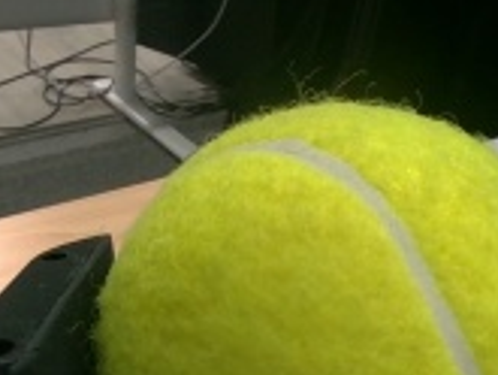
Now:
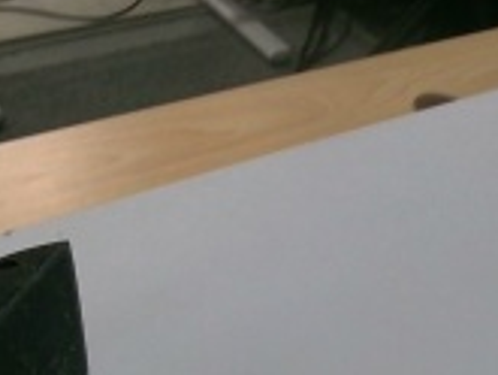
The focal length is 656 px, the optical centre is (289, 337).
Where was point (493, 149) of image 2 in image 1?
hidden
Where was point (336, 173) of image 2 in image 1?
hidden
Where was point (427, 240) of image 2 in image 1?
hidden
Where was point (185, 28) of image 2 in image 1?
[101, 136]
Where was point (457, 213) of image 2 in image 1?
hidden
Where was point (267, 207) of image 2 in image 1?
hidden
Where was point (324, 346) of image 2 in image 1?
out of view
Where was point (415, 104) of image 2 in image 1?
hidden
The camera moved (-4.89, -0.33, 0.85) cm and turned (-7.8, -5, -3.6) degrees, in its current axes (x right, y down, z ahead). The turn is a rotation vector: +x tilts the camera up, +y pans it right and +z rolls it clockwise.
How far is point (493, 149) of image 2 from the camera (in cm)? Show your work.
In image 1: hidden, so can't triangulate
Depth ≈ 46.2 cm
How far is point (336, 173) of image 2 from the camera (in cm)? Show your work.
In image 1: hidden, so can't triangulate
Depth ≈ 41.5 cm
